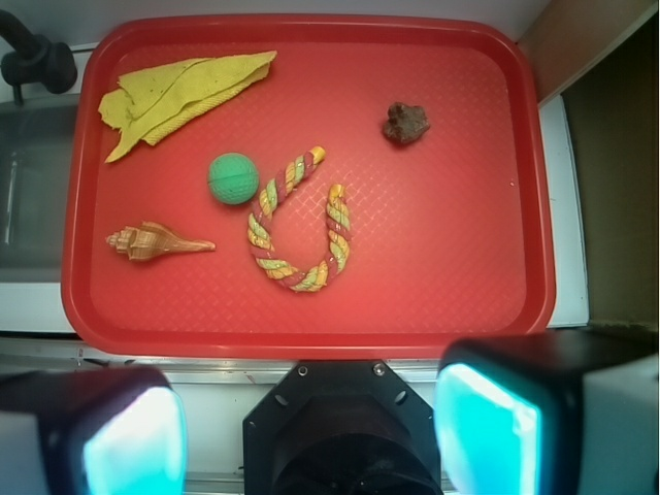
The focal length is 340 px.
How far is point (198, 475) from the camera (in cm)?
26.9
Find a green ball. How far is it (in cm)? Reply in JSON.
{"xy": [234, 178], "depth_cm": 25.0}
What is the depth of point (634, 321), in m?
0.235
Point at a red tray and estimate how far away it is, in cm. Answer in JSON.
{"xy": [310, 334], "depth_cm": 27.0}
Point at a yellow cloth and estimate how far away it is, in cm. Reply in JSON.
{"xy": [176, 93], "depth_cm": 28.0}
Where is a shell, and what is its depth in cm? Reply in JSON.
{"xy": [156, 244], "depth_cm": 26.0}
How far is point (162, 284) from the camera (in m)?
0.278
